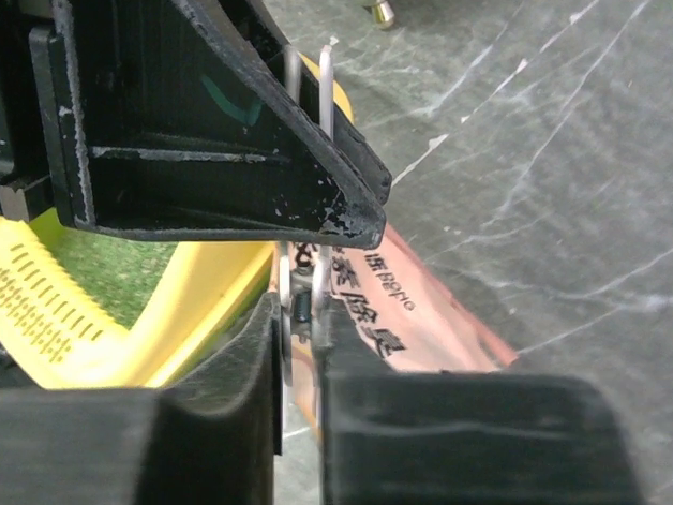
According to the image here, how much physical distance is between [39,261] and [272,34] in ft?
1.28

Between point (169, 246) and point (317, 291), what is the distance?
1.174 ft

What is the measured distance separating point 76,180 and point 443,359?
0.22 metres

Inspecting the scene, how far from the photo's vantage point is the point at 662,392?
36.2 centimetres

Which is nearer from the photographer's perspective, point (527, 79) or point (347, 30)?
point (527, 79)

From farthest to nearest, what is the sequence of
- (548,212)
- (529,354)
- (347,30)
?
(347,30) → (548,212) → (529,354)

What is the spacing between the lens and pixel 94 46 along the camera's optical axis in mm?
102

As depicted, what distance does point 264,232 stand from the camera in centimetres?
13.2

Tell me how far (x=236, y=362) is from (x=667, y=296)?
0.41 metres

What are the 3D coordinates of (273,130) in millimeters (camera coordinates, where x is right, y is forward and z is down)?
(-16, 119, -31)

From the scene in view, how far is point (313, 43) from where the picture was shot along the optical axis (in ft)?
1.75

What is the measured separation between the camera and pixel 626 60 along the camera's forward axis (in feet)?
1.47

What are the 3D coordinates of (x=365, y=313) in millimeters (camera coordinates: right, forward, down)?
(17, 276, 36)

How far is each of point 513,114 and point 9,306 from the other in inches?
19.74

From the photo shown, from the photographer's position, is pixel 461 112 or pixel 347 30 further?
pixel 347 30

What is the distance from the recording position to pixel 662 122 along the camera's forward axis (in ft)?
1.39

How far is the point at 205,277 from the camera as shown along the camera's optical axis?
345 millimetres

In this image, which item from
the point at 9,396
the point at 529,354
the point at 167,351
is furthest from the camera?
the point at 529,354

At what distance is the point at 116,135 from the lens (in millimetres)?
115

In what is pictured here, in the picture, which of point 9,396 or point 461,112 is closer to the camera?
point 9,396

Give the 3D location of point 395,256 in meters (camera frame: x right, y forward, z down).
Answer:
(0.042, 0.331, 0.003)

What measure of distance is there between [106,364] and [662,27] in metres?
0.59

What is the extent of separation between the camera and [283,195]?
12.9 cm
